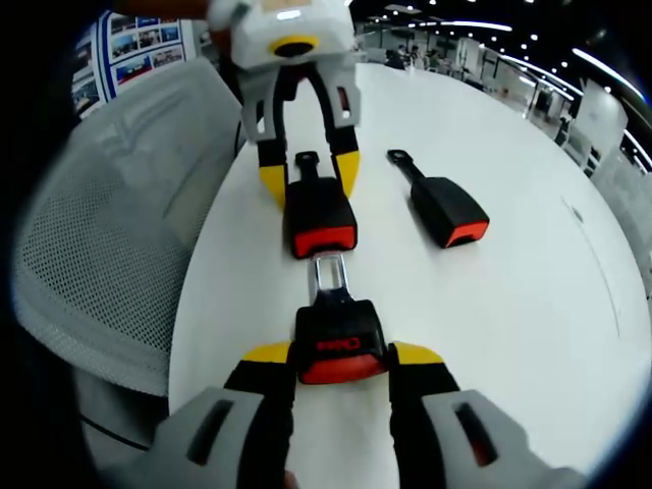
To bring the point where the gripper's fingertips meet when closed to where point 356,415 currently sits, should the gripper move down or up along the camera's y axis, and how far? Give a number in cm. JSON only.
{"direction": "down", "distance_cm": 3.5}

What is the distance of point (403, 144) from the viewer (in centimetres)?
26.9

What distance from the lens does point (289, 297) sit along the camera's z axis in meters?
0.144

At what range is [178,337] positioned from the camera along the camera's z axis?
123 mm

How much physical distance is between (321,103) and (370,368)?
0.609 feet

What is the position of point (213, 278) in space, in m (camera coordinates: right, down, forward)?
(-0.096, 0.023, 0.153)

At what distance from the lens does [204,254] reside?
0.547 feet

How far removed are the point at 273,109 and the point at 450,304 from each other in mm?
195

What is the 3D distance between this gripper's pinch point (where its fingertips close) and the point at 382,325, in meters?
0.031

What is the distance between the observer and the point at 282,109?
0.142 m

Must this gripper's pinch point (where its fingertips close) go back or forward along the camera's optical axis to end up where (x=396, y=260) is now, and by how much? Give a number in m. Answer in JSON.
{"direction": "forward", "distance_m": 0.034}

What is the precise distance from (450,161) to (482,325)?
22.2 centimetres

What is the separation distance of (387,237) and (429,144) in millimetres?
207

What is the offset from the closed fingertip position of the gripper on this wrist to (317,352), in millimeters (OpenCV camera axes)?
(-12, -9, -23)

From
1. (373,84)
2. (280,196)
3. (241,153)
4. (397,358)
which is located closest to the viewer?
(397,358)

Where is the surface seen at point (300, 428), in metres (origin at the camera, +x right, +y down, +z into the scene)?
(-0.019, 0.105, 0.093)

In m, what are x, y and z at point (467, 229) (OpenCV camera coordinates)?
(0.107, -0.016, 0.148)

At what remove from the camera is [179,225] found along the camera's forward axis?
189 millimetres

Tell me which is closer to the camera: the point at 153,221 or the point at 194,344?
the point at 194,344

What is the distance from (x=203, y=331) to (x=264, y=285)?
5.9 centimetres

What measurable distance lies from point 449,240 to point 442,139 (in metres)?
0.243

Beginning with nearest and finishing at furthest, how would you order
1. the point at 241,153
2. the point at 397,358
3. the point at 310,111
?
the point at 397,358 < the point at 241,153 < the point at 310,111

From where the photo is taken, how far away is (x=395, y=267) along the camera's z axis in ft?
0.512

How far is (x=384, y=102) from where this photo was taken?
402 mm

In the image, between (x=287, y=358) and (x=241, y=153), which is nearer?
(x=287, y=358)

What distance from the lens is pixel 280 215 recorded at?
19.0 centimetres

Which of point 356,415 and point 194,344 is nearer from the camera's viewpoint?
point 356,415
